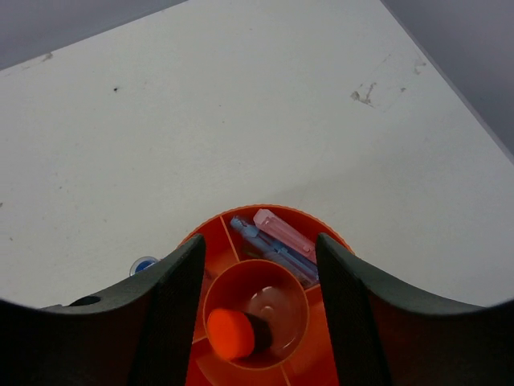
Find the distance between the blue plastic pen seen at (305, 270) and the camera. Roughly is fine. 9 inches
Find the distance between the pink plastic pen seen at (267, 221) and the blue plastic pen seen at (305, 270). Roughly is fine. 2 inches
